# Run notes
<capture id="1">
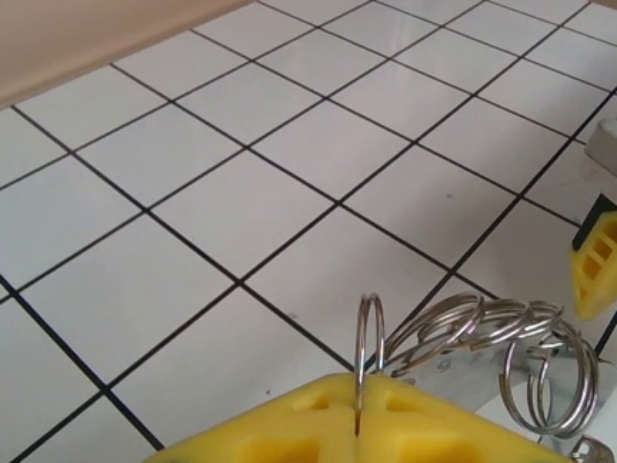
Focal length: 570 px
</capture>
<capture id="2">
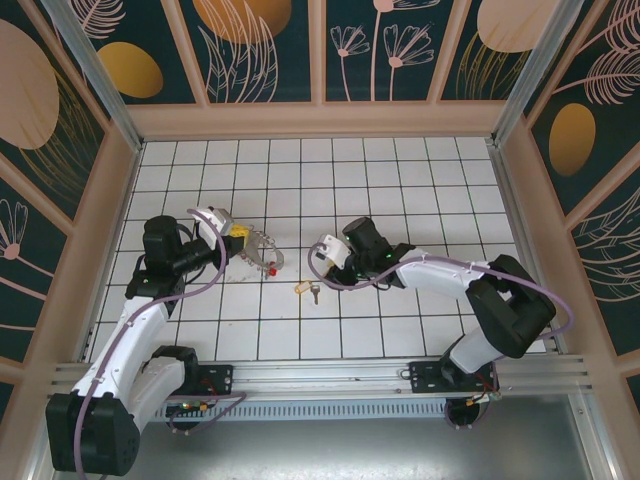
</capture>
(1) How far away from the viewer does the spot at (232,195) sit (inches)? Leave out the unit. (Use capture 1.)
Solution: 17.0
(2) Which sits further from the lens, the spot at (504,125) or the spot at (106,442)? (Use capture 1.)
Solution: spot at (504,125)
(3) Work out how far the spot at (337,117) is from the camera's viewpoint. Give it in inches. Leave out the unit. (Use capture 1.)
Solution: 19.6
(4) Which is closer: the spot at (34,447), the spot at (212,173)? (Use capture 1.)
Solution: spot at (34,447)
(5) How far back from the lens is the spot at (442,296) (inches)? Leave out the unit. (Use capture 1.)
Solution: 14.3
